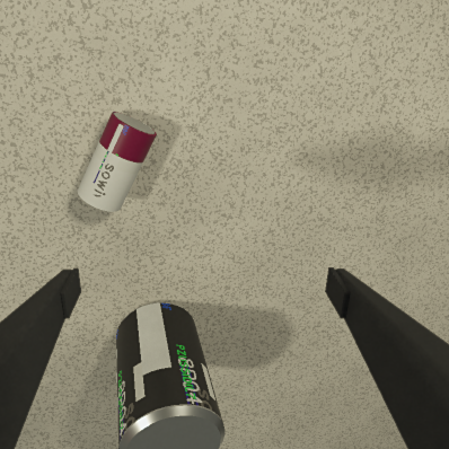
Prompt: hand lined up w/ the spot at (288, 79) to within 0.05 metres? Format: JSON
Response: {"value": false}

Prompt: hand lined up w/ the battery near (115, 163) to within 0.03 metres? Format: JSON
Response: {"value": false}

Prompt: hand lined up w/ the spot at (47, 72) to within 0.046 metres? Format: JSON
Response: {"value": false}

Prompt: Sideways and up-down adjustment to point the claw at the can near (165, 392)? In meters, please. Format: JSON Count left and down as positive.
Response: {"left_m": 0.020, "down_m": 0.143}

